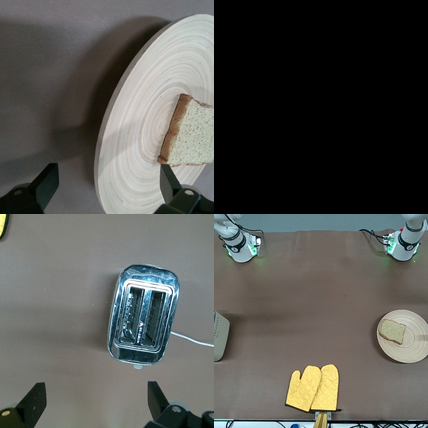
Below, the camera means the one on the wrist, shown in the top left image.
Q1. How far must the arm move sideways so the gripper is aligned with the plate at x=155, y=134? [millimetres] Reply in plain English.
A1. Approximately 63 mm right.

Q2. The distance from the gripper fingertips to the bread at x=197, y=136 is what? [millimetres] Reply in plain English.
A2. Approximately 191 mm.

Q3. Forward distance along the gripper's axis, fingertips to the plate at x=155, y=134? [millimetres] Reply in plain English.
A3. That'd be 97 mm.

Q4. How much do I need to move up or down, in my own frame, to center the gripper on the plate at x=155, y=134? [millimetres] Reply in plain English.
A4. About 15 mm up.

